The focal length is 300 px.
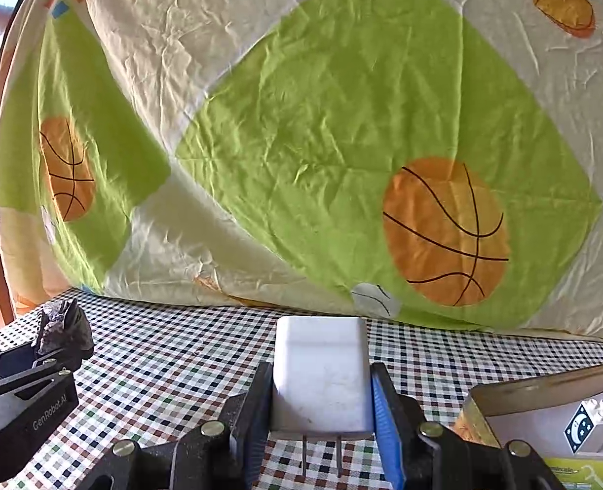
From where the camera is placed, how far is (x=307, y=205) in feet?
1.029

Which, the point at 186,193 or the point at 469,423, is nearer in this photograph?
the point at 469,423

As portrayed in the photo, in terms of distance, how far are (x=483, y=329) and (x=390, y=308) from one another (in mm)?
133

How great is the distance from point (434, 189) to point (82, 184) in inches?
17.85

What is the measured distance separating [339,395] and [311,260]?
0.248 m

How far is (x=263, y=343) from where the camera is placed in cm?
31.5

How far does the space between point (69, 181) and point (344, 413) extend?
1.515ft

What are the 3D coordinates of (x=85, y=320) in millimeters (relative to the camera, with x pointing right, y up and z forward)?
(-164, -49, 180)

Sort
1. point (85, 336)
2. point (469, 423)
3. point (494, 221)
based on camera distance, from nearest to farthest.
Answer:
1. point (469, 423)
2. point (85, 336)
3. point (494, 221)

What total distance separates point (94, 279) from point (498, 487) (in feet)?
1.568

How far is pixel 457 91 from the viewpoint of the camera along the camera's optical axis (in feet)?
0.853

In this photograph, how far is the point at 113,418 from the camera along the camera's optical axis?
184 millimetres

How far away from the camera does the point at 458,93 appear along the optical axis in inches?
10.24

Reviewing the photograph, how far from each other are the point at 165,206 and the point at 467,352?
0.407 m

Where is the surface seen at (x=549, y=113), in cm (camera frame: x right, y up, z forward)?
(28.2, 17.1, 24.3)

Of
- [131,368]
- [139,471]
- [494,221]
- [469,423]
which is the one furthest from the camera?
[494,221]

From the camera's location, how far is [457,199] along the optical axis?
11.24 inches

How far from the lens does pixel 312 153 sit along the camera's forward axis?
0.298 metres

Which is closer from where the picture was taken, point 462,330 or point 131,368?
point 131,368

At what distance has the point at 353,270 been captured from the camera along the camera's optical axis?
0.327m

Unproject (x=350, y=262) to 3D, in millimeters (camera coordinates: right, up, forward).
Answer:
(52, -18, 324)

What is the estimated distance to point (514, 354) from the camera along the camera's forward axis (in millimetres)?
292

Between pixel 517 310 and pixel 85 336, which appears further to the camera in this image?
pixel 517 310
